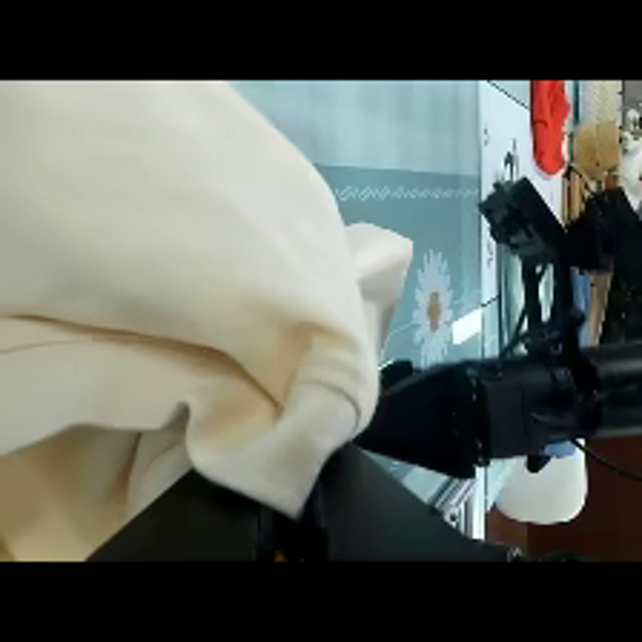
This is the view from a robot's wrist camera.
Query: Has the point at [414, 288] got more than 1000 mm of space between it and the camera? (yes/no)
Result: No
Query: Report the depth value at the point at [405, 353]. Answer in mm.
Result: 592 mm
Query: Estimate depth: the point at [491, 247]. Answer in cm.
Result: 83.9 cm
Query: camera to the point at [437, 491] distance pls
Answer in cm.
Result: 65.9 cm
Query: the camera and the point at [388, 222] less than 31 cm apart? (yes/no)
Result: No
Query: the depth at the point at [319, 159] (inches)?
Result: 17.7 in
